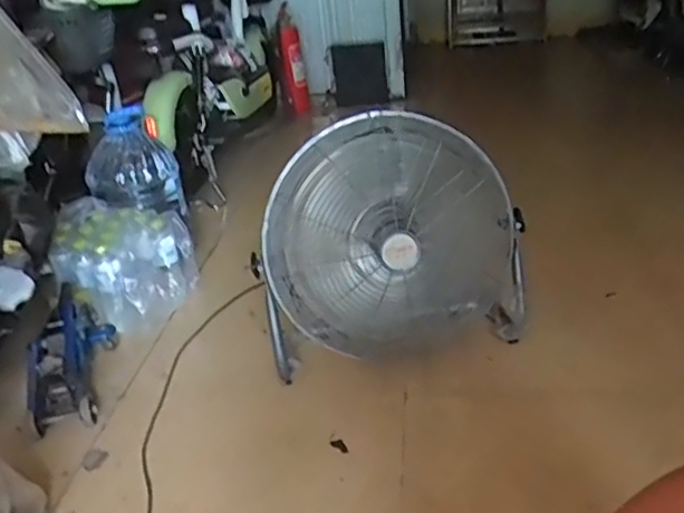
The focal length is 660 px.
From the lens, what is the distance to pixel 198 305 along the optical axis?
1.68m

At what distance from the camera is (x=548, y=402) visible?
1326 millimetres

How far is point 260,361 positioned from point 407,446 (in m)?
0.39

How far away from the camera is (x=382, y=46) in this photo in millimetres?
2745

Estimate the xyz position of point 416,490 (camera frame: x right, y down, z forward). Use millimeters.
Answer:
(131, 409, 1149)

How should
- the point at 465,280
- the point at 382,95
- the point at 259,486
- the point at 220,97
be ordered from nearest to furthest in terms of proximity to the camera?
the point at 259,486
the point at 465,280
the point at 220,97
the point at 382,95

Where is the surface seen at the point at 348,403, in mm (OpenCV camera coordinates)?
(13, 277, 1247)

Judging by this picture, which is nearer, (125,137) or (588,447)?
(588,447)

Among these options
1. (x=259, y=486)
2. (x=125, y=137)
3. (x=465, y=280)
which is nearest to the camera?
(x=259, y=486)

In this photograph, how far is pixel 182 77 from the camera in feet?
6.33

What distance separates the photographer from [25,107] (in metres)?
1.01

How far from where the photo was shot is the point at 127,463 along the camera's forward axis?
3.996 ft

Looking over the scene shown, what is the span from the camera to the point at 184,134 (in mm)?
1991

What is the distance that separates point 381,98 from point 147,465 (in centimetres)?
202.0

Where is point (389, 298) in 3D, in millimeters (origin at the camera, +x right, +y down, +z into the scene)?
(91, 79, 1242)

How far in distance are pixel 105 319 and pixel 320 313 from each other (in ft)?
1.89

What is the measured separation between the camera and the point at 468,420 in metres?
1.27

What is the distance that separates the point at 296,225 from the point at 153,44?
2.882 ft

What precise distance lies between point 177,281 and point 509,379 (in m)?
0.84

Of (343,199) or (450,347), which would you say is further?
(450,347)

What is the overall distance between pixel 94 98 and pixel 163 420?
1.19m

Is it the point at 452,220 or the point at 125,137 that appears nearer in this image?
the point at 452,220

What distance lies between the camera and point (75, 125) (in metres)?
1.08
